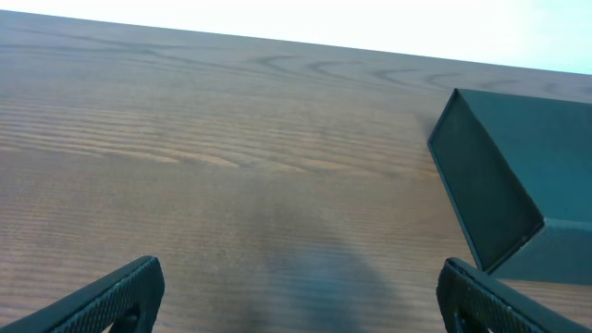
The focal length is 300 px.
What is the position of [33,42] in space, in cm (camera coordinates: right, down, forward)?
(-40.8, -19.3, 45.9)

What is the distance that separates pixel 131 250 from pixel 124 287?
0.625ft

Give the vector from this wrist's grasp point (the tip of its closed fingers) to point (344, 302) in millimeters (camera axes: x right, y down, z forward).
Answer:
(36, 70, 134)

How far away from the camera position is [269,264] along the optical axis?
0.803ft

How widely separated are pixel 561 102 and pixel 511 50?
1.175ft

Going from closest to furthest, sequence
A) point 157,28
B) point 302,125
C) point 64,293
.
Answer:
point 64,293 < point 302,125 < point 157,28

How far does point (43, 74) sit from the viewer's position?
401 millimetres

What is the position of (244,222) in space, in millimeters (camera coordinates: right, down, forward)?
(-49, 50, 271)

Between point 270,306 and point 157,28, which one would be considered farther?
point 157,28

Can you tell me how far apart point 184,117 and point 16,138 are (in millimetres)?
169

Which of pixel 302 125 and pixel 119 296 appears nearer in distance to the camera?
pixel 119 296

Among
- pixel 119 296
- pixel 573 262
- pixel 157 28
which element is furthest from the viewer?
pixel 157 28

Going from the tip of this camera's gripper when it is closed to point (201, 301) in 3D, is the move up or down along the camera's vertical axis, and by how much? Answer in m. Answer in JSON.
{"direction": "down", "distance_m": 0.064}

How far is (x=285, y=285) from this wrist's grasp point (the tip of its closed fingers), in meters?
0.151

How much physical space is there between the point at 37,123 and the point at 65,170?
94 millimetres

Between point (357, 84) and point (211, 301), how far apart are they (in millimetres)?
383

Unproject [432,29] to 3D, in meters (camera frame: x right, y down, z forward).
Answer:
(0.262, -0.270, 0.583)

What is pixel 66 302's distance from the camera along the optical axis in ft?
0.207

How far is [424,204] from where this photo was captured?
0.310 metres

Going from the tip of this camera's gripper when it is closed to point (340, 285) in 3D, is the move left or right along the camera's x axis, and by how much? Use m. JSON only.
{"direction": "right", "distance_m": 0.035}

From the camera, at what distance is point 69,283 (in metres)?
0.216

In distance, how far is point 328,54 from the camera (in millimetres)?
551

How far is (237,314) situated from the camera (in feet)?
0.705

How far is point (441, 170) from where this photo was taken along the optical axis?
1.134 ft

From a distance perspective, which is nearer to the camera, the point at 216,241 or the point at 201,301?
the point at 201,301

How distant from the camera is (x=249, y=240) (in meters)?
0.259

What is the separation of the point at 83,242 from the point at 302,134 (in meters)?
0.243
